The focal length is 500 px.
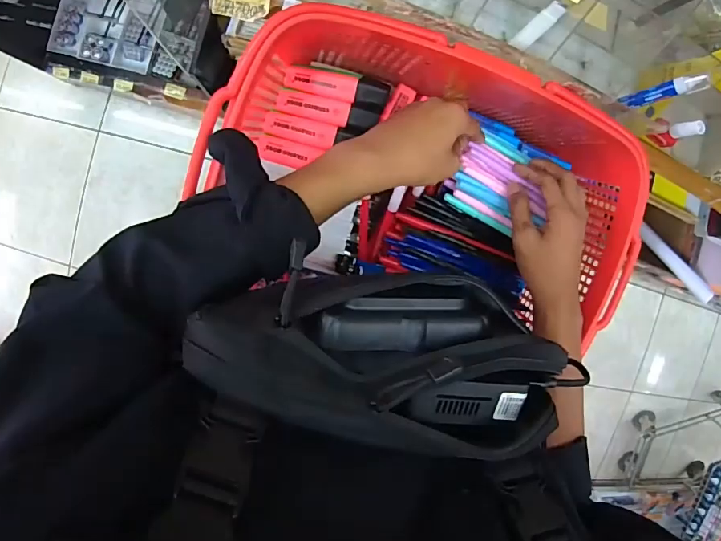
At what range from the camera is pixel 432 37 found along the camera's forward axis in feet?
1.202

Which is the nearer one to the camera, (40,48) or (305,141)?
(305,141)

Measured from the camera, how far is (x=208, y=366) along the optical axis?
9.95 inches

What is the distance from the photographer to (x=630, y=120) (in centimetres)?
41.6

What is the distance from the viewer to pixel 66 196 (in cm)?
119.3

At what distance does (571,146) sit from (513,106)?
0.260 feet

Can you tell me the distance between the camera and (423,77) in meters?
0.499

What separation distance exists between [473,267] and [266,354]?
12.41 inches

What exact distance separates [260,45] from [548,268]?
319 millimetres

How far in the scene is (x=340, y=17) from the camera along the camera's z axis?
0.348 meters

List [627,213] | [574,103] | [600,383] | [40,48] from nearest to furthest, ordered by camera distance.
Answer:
[574,103], [627,213], [40,48], [600,383]

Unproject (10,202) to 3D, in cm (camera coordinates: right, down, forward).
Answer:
(-98.7, -18.2, 113.0)

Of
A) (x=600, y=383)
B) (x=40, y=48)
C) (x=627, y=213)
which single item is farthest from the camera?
(x=600, y=383)

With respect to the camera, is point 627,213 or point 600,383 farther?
point 600,383

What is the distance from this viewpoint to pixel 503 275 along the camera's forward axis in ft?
1.732

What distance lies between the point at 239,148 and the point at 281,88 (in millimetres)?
144

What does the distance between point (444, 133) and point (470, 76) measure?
150 millimetres

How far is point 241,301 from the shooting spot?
0.279 m

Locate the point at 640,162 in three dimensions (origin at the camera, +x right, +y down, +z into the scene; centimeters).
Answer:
(26.9, -10.3, 41.5)

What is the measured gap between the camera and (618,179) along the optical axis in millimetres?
460

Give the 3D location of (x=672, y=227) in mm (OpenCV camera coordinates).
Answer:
(779, -104, 1063)

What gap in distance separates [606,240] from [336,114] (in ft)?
1.002

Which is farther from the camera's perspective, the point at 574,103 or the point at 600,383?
the point at 600,383
